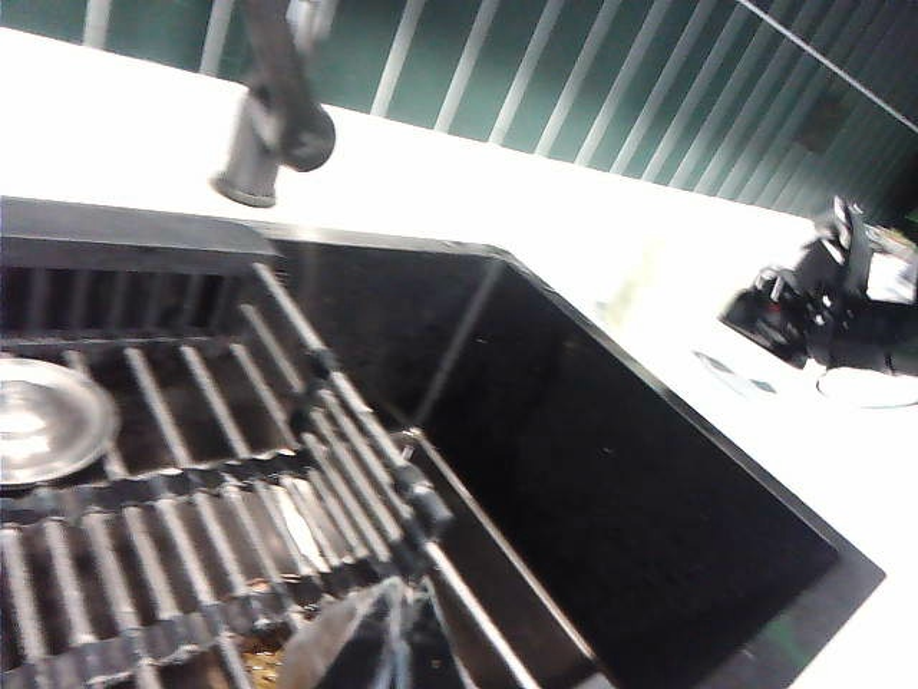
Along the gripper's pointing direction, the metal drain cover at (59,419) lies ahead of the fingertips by 19.0 cm.
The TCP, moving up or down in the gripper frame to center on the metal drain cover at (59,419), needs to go 10.3 cm down.
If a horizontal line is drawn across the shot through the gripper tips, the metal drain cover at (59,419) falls above it.
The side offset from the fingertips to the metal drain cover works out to 19.0 cm to the left.
